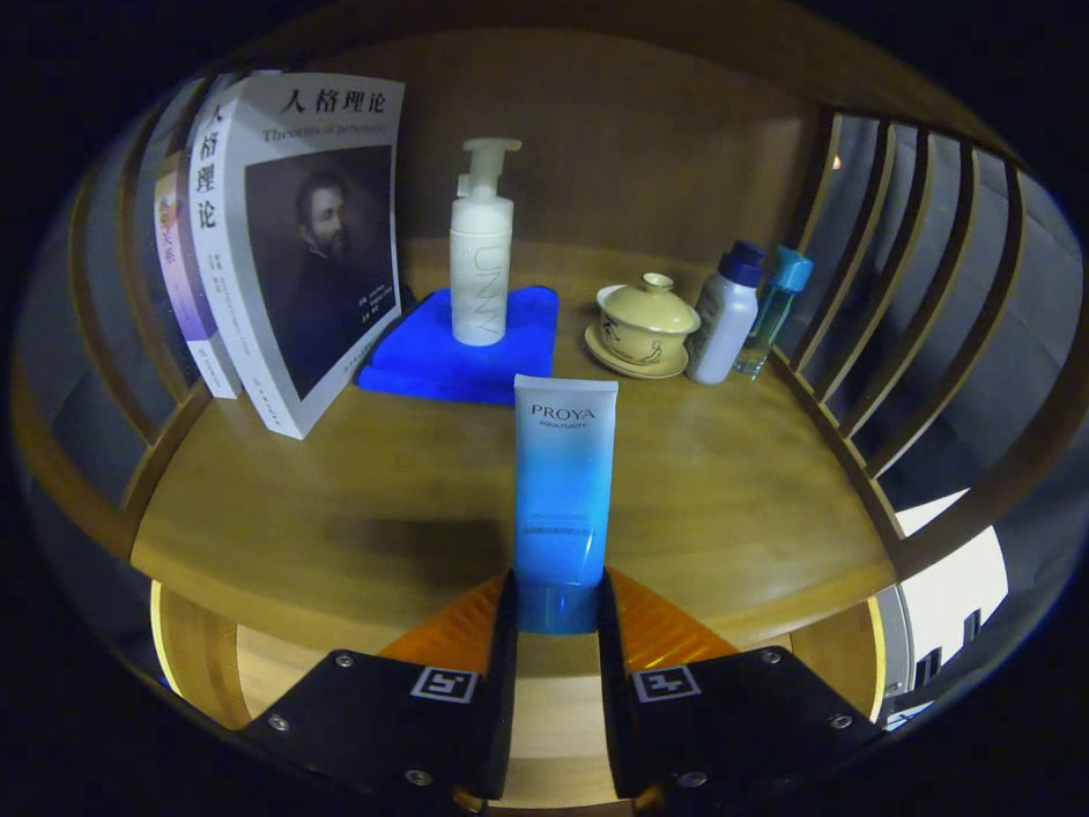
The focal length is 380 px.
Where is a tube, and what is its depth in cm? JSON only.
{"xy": [563, 408], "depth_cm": 12.0}
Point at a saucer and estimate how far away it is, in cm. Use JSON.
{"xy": [656, 370], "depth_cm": 28.9}
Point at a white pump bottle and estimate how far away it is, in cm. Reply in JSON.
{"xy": [481, 229], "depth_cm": 21.3}
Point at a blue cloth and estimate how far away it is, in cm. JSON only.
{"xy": [424, 364], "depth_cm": 25.2}
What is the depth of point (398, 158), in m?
0.233
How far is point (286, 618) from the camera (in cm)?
12.4
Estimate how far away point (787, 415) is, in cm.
29.3
